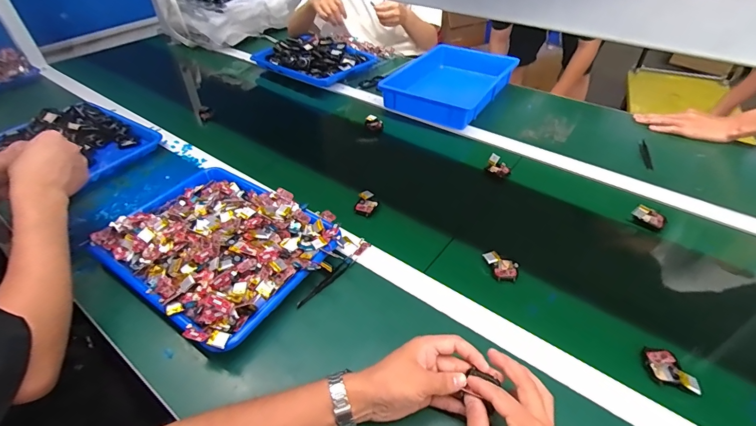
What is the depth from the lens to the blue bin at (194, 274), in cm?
59.1
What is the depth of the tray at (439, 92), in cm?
101.7
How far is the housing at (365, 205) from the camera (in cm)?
69.2
